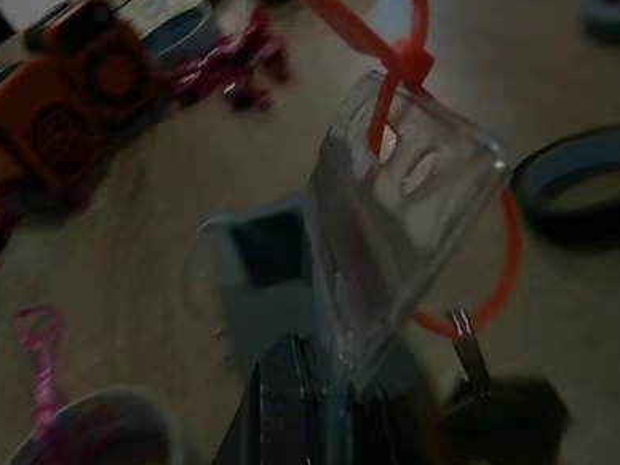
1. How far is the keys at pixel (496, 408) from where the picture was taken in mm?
180
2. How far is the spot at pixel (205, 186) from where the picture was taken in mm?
363
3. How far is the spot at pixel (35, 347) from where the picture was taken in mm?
315
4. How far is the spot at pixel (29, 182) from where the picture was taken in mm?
432
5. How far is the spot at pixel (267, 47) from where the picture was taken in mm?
468
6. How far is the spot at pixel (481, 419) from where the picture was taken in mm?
180
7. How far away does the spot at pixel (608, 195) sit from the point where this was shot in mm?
224
